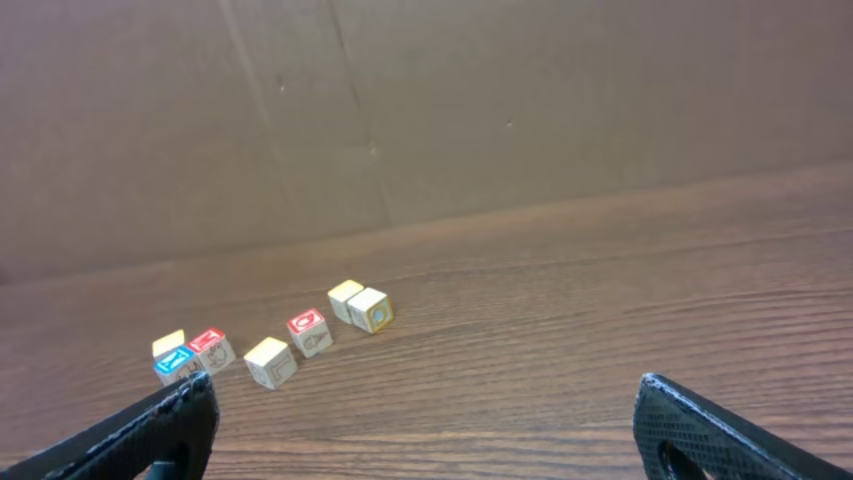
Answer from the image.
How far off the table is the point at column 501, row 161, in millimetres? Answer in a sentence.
Relative to the table, the height of the point at column 501, row 161 is 71 millimeters.
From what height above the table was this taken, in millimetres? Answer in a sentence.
The camera is 256 millimeters above the table.
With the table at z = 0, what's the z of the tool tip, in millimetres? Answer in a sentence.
The fingertips are 185 millimeters off the table.
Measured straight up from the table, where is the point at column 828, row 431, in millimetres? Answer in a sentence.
Measured up from the table, the point at column 828, row 431 is at 0 millimeters.
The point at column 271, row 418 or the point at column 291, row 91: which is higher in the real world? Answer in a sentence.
The one that's higher is the point at column 291, row 91.
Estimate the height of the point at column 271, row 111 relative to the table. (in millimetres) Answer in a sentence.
Relative to the table, the height of the point at column 271, row 111 is 199 millimeters.
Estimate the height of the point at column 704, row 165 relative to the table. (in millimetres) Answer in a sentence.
Measured up from the table, the point at column 704, row 165 is at 21 millimeters.
